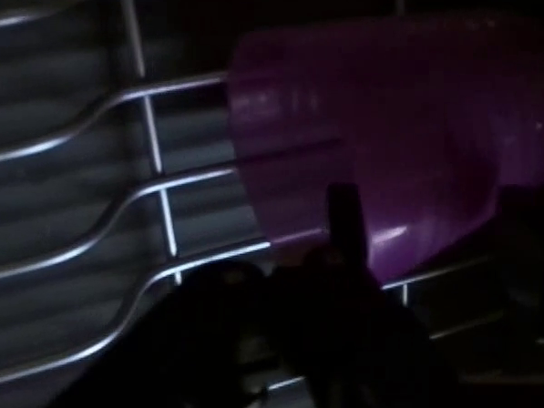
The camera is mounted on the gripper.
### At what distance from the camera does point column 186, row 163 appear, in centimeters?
21.7

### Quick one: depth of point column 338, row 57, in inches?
6.4

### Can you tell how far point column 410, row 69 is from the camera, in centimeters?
16.4

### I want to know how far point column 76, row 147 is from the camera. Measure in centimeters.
20.5

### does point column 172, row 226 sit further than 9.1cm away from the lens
yep

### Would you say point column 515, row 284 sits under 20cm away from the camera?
yep

